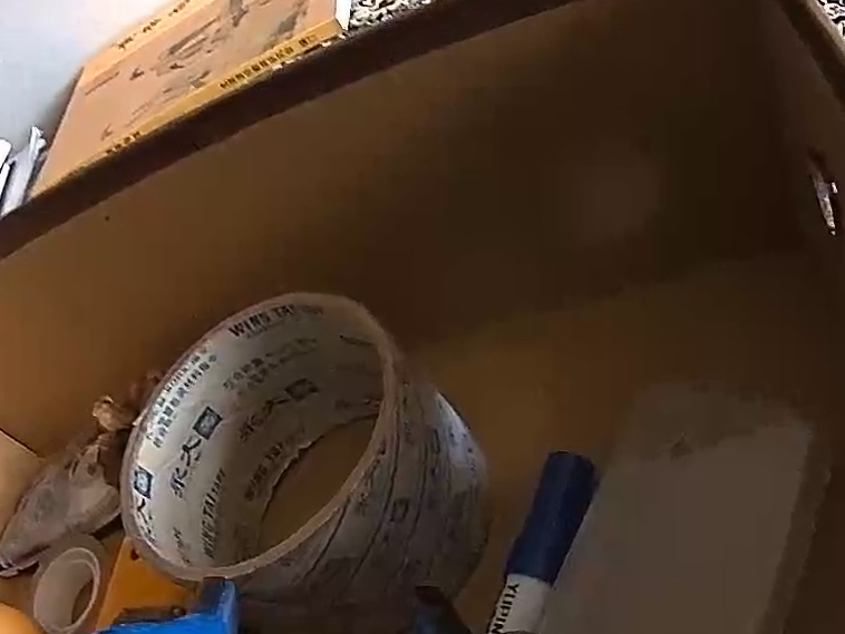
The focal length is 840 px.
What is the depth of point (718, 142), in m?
0.178
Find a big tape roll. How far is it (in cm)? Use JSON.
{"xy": [298, 367], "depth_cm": 23.8}
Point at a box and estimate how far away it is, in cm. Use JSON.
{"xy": [613, 171], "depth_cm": 19.2}
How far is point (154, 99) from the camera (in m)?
0.502
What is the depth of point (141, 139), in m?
0.210
